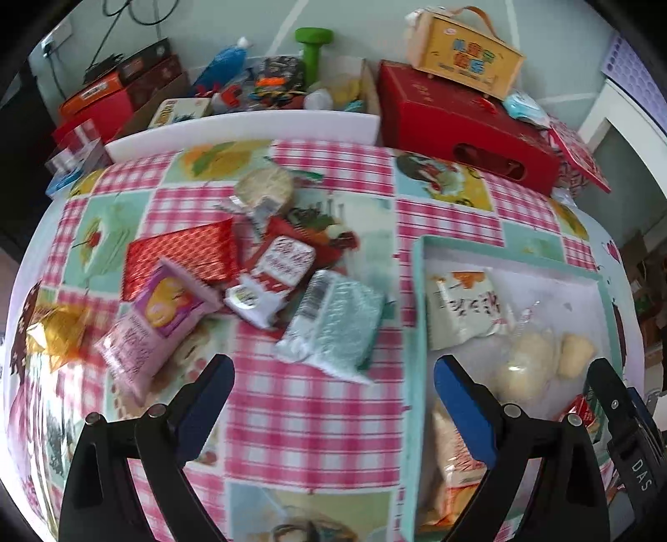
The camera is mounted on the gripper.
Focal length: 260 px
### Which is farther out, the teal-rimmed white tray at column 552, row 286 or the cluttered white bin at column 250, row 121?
The cluttered white bin

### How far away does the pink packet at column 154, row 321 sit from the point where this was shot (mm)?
Approximately 140 mm

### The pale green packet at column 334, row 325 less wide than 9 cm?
Yes

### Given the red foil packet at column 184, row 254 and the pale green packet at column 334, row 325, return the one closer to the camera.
The pale green packet

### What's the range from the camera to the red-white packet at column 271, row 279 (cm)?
Approximately 17.0 cm

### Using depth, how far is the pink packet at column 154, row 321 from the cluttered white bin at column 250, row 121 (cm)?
Approximately 24.2 cm

